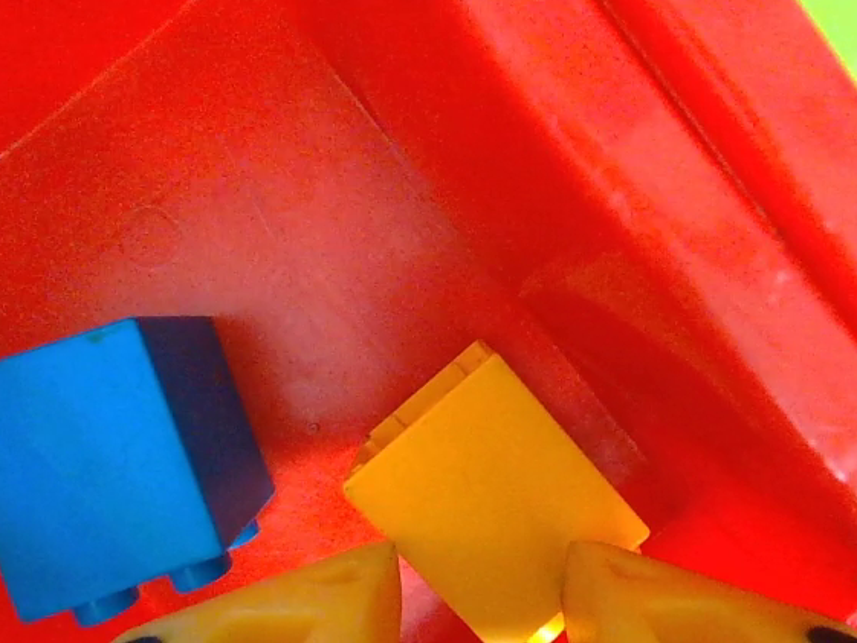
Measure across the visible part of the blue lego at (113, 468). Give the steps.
Actual size ≈ 3.8 cm
Endpoints: (69, 338), (152, 580)
Size in pixels = √((152 − 69)² + (580 − 338)²) = 256 px
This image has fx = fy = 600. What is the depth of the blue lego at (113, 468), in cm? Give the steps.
Depth = focal length × actual size ÷ size in pixels = 600 × 3.8 ÷ 256 = 8.9 cm
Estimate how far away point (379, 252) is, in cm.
11.7
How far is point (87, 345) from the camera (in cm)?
8.6
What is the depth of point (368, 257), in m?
0.117
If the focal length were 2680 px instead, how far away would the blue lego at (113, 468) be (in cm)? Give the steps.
Depth = focal length × actual size ÷ size in pixels = 2680 × 3.8 ÷ 256 = 39.8 cm
